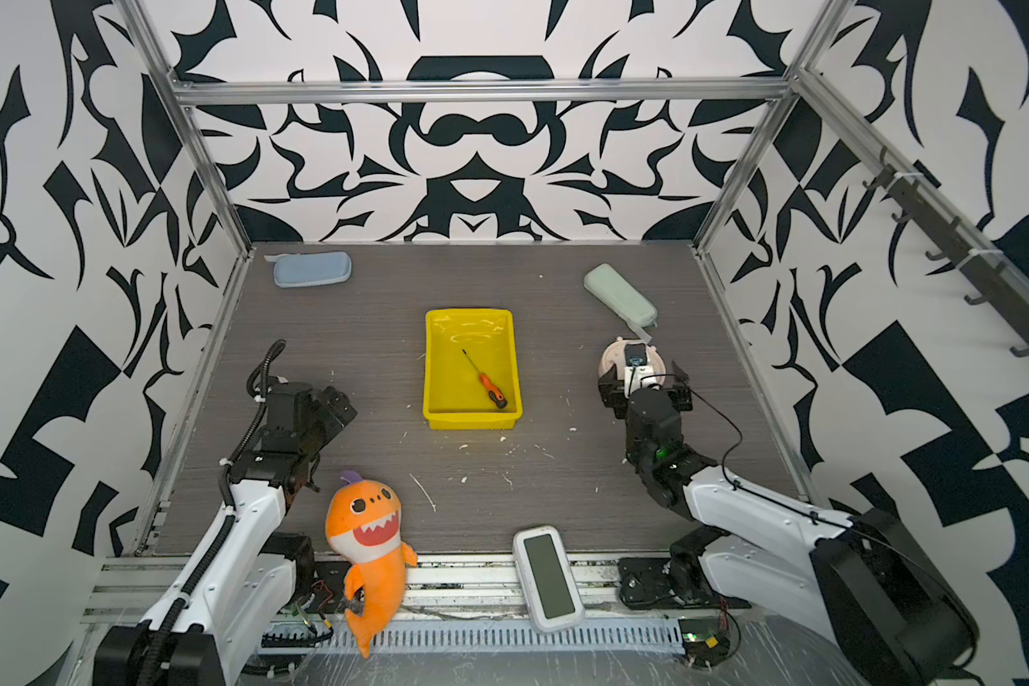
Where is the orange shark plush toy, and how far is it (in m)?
(363, 518), 0.741 m
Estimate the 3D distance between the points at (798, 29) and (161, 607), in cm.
125.8
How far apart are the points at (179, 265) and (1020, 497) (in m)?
1.35
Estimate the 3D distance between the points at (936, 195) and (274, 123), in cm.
113.3
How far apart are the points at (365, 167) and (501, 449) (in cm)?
67.9
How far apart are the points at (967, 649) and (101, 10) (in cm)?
133.3
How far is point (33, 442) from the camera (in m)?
0.65
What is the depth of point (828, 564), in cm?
43.1
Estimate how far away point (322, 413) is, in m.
0.78
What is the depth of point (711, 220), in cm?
120.1
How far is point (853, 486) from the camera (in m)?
0.81
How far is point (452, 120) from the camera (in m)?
1.02
